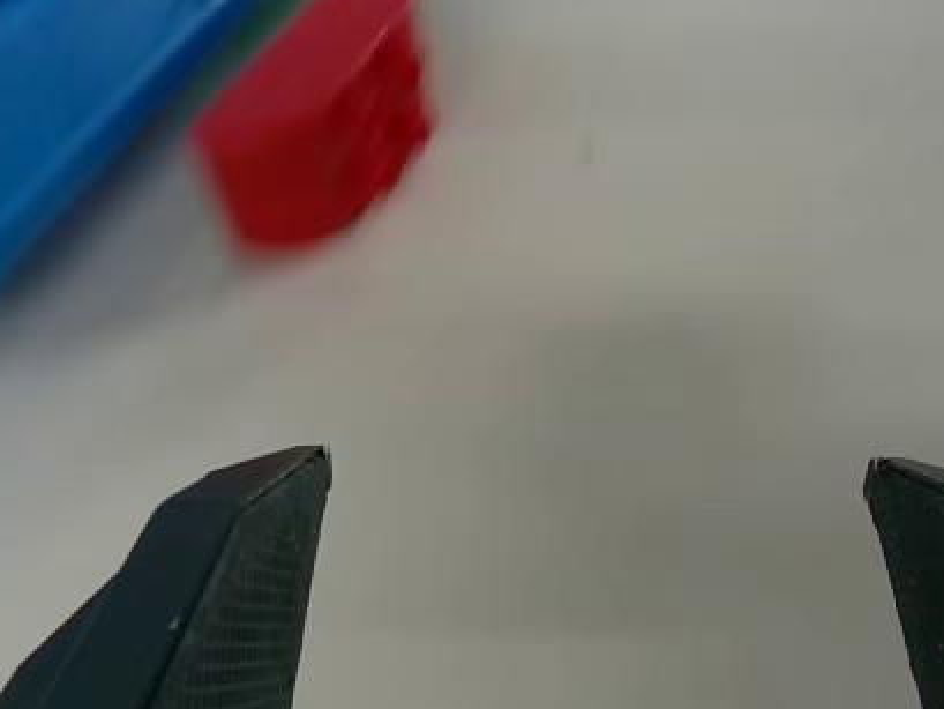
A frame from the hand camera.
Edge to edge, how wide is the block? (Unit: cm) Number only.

3.6

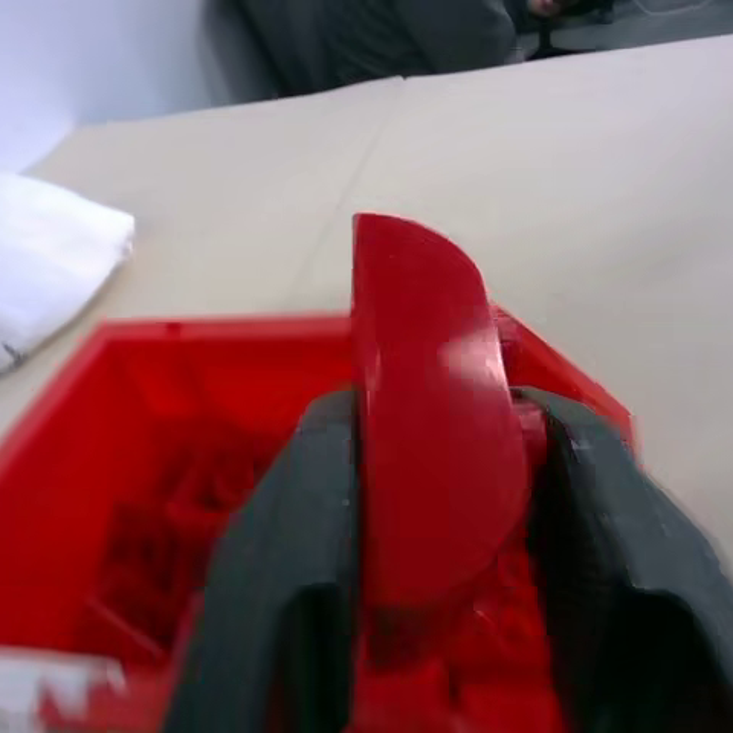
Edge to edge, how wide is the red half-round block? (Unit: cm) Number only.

1.9

